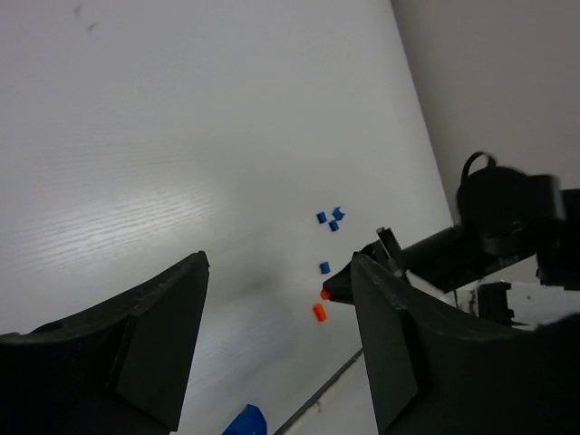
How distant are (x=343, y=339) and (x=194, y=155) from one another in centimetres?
33.2

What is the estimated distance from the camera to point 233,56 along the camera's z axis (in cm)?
46.3

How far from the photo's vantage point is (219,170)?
416 millimetres

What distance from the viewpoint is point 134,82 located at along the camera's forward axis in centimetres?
36.0

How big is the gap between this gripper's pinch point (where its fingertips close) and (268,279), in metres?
0.296

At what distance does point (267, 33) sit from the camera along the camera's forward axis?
1.706ft

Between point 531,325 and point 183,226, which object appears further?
point 531,325

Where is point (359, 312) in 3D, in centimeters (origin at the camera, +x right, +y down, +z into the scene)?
(2.5, 3.5, 13.3)

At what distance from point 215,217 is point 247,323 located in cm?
12.7

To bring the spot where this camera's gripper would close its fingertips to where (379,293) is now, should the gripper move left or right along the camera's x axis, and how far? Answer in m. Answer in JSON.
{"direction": "right", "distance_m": 0.031}

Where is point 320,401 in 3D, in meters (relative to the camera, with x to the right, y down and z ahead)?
(0.035, 0.237, 0.457)

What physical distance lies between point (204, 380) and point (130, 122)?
0.268m

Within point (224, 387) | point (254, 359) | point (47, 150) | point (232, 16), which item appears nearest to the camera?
point (47, 150)

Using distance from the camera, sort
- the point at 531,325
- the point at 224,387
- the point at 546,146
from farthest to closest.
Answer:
1. the point at 546,146
2. the point at 531,325
3. the point at 224,387

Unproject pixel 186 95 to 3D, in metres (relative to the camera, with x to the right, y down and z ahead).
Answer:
(-0.122, -0.139, 0.402)

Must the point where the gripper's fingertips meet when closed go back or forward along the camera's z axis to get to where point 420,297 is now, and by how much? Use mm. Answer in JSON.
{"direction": "back", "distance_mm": 55}

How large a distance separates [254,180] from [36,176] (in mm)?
229

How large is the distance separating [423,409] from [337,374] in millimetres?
463

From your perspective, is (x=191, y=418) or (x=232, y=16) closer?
(x=191, y=418)

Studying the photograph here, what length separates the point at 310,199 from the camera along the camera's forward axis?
52.0cm

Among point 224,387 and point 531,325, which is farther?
point 531,325

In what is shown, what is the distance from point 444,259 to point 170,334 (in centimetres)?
28.3

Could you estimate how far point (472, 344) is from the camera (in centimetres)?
4.9

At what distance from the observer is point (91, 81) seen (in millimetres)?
330

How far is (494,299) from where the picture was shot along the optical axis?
1.954 ft

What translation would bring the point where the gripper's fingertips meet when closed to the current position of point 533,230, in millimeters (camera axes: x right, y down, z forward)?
(187, -9, 115)

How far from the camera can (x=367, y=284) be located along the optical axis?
0.381 ft
